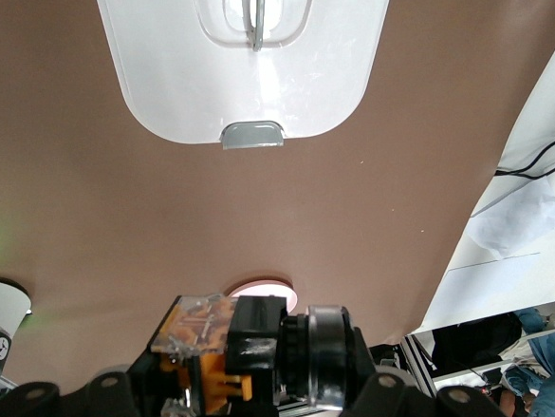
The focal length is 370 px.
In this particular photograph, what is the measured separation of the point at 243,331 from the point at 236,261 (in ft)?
2.208

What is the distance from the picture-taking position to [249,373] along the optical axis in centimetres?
11.3

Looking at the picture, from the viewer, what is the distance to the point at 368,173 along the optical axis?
0.673 metres

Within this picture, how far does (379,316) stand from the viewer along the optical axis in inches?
43.94

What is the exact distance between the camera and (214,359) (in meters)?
0.114

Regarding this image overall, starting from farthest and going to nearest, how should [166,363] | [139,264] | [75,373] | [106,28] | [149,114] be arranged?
[75,373], [139,264], [149,114], [106,28], [166,363]

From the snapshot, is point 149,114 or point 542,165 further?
point 542,165

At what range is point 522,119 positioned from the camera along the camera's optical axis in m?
0.655

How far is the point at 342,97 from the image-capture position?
0.371m

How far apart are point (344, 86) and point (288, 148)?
241mm

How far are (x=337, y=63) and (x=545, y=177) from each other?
69.5 centimetres

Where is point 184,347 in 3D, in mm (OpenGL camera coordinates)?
(-29, -44, -116)

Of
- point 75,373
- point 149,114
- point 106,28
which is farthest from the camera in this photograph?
point 75,373

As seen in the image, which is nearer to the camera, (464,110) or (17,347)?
(464,110)

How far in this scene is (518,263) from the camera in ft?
3.511

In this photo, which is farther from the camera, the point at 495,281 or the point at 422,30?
the point at 495,281

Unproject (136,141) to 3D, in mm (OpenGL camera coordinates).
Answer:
(-204, 97, -535)

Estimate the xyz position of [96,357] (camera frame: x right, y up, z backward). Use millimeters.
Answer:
(-474, -390, -956)

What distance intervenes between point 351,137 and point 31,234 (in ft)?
1.837

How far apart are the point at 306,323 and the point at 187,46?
26.8 centimetres

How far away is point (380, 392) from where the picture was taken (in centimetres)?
10.4

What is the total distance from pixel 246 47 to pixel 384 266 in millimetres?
722

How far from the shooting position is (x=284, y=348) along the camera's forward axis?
0.120m
